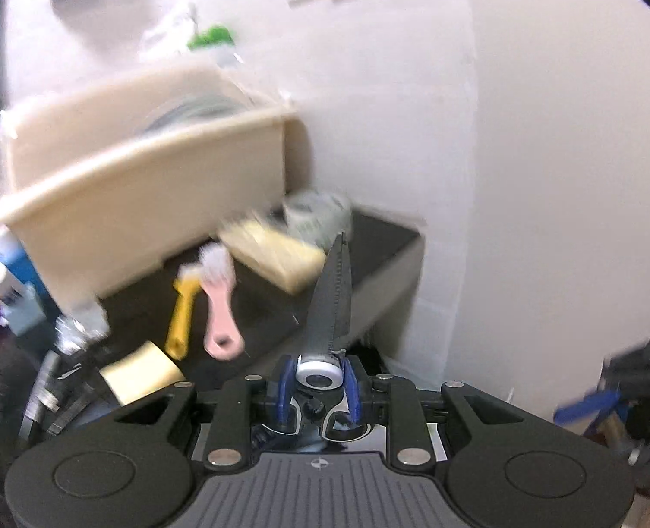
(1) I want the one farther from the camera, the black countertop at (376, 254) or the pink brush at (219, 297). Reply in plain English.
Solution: The black countertop lies farther out.
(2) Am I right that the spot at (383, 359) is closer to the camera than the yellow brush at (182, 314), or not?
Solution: no
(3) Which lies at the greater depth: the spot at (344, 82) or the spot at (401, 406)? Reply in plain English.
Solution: the spot at (344, 82)
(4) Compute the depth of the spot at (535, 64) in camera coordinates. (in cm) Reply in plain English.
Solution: About 21.6 centimetres.
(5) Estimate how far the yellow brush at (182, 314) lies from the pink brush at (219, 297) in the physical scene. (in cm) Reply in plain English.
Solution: Best guess: 3.9 centimetres.
